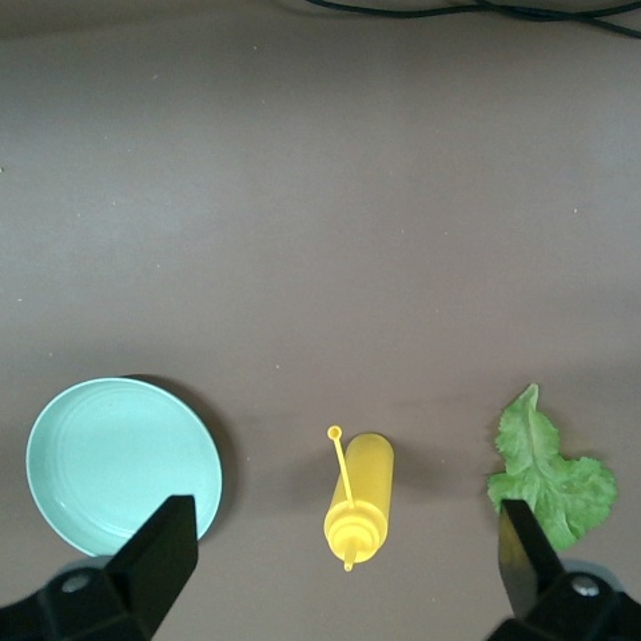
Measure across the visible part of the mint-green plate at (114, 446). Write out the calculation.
True size ≈ 19.5 cm
Opposite edges: (28, 482), (213, 444)
Size in the image = √((213 - 28)² + (482 - 444)²) = 189 px
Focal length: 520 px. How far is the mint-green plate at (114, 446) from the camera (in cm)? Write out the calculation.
Distance = focal length × true size / size in the image = 520 × 19.5 / 189 = 53.7 cm
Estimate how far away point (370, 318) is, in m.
0.50
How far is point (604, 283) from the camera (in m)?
0.48
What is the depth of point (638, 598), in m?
0.53
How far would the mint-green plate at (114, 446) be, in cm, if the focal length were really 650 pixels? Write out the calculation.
Distance = focal length × true size / size in the image = 650 × 19.5 / 189 = 67.1 cm
